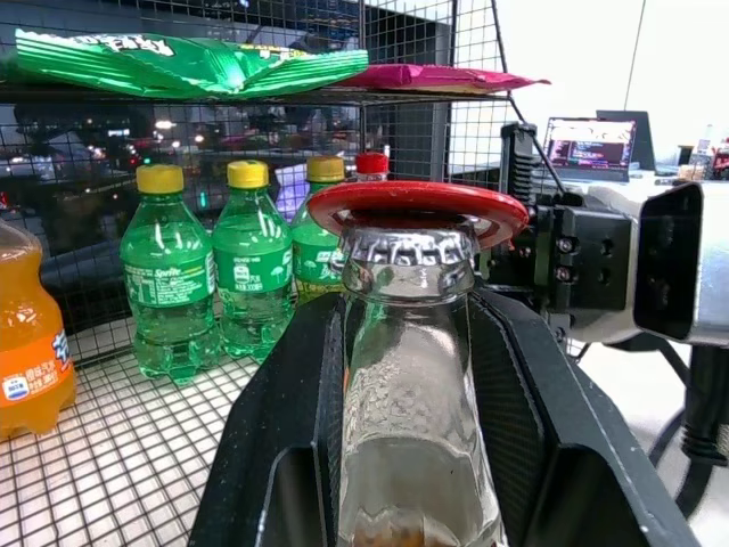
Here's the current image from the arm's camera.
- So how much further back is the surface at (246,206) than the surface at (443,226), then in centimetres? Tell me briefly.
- Around 24.7 centimeters deeper.
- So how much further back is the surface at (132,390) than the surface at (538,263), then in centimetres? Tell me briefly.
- Around 17.1 centimeters deeper.
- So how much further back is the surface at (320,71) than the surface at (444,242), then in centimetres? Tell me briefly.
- Around 13.0 centimeters deeper.
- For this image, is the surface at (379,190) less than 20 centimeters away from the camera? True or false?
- true
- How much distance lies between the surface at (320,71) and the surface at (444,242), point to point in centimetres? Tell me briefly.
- Just about 16.5 centimeters.
